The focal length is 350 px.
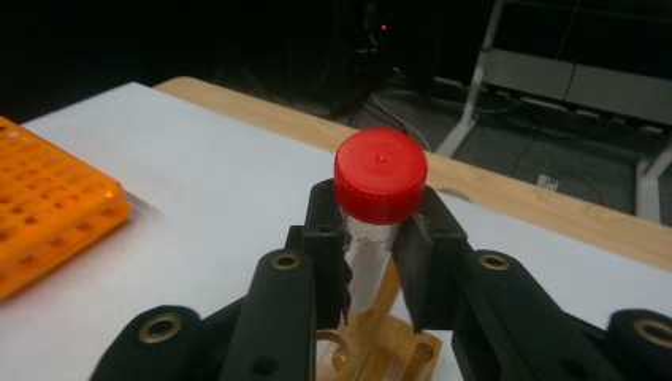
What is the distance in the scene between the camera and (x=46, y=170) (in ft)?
1.06

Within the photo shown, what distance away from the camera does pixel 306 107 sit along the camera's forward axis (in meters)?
1.69

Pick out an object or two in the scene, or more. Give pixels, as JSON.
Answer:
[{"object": "clear red-capped tube", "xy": [379, 208]}]

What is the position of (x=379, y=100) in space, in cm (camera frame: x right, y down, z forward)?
(25.0, -50.5, 195.1)

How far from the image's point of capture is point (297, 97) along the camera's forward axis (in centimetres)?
166.8

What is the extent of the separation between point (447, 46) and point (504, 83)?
1.780 ft

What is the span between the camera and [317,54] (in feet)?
4.97

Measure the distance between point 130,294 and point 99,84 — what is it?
3.641 ft

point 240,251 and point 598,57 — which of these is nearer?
point 240,251

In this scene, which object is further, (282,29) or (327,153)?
(282,29)

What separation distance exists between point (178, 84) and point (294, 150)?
32.5cm

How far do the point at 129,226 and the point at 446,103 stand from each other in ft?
6.10

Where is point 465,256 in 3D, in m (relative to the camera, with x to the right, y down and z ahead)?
(0.027, 0.014, 0.073)

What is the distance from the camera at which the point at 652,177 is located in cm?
134.8

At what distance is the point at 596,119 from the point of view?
5.841 ft

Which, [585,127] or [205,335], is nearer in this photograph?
[205,335]

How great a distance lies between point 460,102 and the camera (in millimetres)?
1932

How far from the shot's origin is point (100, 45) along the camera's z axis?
1.08 metres
